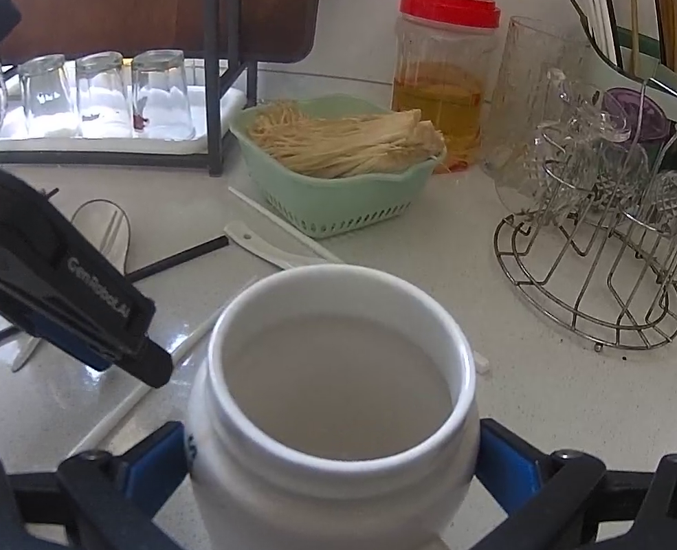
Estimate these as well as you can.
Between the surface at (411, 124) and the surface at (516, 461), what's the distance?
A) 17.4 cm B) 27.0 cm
B)
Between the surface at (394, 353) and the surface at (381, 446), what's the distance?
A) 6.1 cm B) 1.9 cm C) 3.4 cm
C)
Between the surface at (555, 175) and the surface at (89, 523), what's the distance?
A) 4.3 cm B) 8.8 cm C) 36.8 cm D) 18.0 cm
C)
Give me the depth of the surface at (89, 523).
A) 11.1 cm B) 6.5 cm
B)
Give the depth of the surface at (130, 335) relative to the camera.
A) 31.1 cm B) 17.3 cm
B)
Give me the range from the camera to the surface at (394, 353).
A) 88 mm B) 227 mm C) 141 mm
C)
